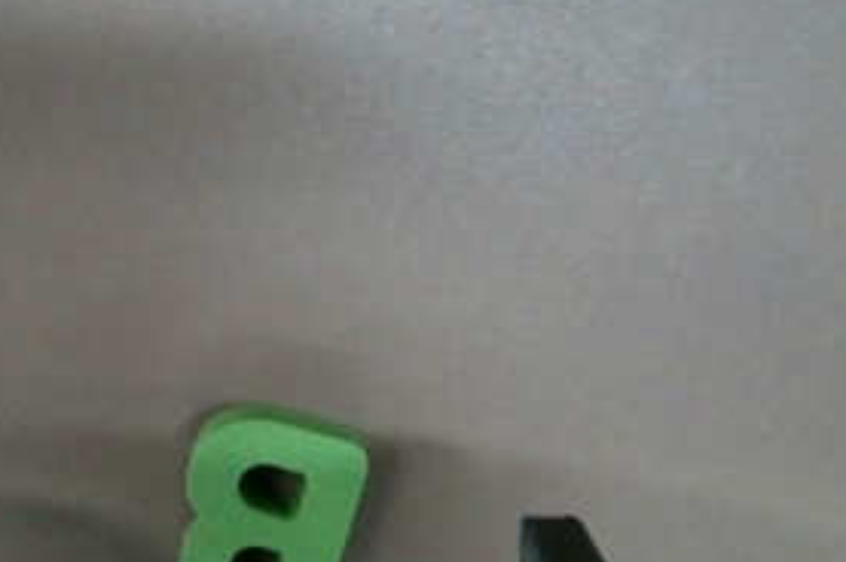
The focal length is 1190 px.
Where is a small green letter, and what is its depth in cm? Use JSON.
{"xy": [279, 474], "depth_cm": 17.3}
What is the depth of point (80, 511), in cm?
17.3
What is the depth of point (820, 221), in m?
0.176
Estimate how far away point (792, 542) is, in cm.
17.8
